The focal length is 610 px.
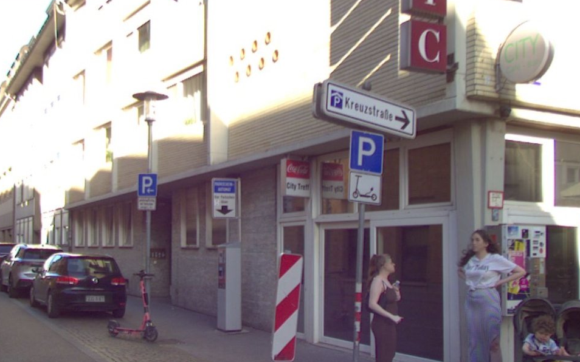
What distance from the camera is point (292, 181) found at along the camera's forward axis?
9996 mm

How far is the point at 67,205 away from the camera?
24.5 m

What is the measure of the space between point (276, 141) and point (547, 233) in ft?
15.5

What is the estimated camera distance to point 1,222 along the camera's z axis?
1770 inches

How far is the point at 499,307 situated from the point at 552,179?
239cm

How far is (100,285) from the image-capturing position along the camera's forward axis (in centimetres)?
1289

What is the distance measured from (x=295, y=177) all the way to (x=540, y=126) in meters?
3.61

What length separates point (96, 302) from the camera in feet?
41.6

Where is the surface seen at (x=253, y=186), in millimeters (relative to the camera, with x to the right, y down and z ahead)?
(-736, 111, 11921)

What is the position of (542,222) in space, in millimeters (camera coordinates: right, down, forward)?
(2868, 481, 7427)

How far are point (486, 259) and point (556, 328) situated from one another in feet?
3.76

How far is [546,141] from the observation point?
27.5 feet

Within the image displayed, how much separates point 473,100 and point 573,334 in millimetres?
2605

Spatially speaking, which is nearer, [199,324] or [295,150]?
[295,150]

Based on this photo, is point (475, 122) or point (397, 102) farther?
point (475, 122)

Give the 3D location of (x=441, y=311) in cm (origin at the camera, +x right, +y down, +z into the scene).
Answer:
(189, 162, 792)

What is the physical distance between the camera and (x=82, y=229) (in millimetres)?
24479

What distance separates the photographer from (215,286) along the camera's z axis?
44.2 ft

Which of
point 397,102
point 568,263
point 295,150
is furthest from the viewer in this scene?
point 295,150

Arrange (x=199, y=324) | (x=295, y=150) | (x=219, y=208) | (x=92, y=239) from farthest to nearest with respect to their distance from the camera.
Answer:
1. (x=92, y=239)
2. (x=219, y=208)
3. (x=199, y=324)
4. (x=295, y=150)

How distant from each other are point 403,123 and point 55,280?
8.98m

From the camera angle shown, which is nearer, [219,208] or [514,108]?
[514,108]

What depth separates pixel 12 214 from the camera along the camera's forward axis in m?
39.9
